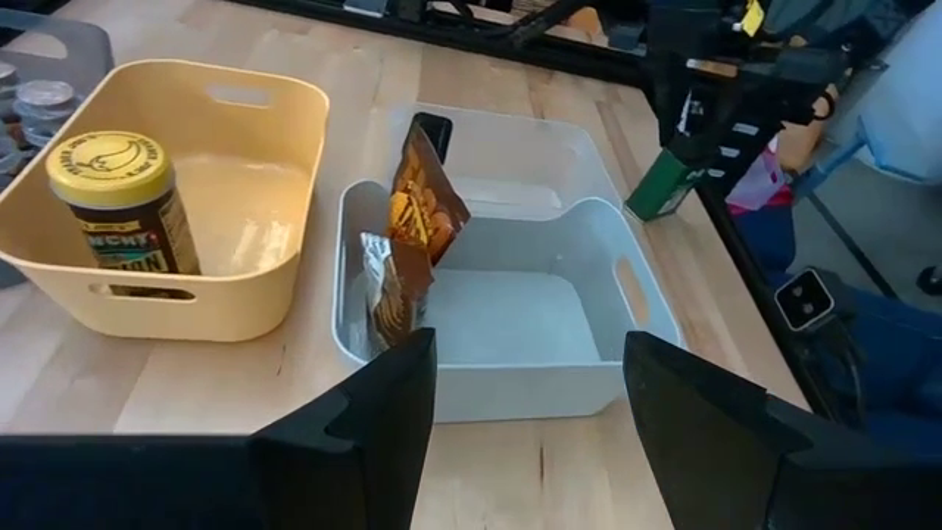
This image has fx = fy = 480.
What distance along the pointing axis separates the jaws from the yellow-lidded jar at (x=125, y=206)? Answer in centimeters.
About 12.4 cm.

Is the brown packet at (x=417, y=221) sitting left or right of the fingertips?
Should be left.

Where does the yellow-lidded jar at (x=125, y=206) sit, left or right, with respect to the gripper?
That's left.

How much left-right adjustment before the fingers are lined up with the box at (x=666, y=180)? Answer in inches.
Roughly 6.6 in right for the box at (x=666, y=180).

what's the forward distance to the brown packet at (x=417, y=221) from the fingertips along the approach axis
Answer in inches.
The brown packet at (x=417, y=221): 6.9 in.

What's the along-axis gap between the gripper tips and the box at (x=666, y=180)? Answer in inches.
Approximately 14.0 in.

